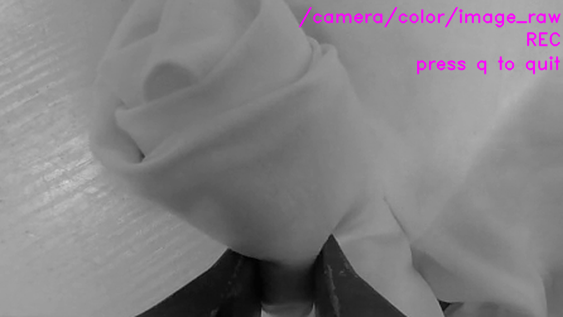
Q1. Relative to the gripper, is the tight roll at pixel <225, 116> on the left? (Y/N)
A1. Y.

